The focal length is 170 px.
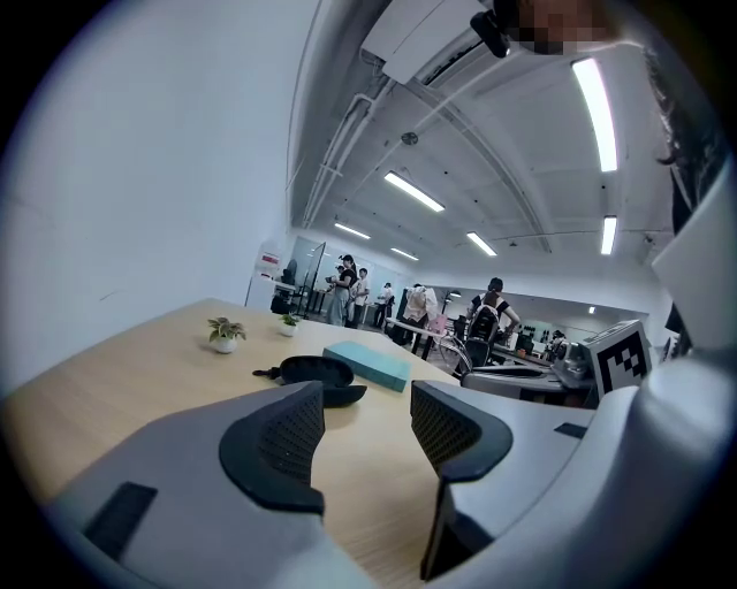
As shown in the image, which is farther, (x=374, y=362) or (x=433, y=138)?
(x=433, y=138)

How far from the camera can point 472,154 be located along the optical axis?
2.170 meters

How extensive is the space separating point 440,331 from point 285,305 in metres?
2.701

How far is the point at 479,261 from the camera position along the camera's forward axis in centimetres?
488.1

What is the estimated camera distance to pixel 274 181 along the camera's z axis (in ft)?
4.756

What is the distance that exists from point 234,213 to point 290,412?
4.014 ft

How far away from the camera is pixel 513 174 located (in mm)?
1964

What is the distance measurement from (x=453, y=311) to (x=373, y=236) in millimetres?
3484

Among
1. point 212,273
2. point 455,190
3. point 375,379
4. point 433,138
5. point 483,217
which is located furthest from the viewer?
point 483,217

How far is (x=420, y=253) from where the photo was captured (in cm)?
559.0

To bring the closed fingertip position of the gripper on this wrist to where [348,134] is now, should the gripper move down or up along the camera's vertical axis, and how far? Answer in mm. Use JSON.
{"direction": "up", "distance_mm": 2166}

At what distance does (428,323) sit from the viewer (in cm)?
241.3

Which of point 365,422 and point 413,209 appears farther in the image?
point 413,209

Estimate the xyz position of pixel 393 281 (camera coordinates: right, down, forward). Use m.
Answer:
(0.752, -0.405, 5.293)

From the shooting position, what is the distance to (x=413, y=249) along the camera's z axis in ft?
18.287

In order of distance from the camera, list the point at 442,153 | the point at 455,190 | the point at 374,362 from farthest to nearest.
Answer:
the point at 455,190 > the point at 442,153 > the point at 374,362

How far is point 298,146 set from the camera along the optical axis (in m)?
1.821

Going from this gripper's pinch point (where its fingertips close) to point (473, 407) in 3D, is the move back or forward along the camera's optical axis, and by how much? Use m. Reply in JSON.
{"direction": "back", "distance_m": 0.053}

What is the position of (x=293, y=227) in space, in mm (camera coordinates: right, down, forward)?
(-2418, -2155, 5099)

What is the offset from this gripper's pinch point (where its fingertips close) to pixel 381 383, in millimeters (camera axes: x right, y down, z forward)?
(26, 183, 319)

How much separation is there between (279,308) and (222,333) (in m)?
3.047

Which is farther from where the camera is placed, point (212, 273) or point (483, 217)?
point (483, 217)

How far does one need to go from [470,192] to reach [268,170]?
12.494ft

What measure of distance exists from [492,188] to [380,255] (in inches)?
137.52

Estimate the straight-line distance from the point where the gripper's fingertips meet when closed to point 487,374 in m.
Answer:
0.127

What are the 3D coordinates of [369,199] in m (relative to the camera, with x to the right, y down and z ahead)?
(0.008, -2.676, 4.535)

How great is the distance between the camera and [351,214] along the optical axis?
537.4 centimetres
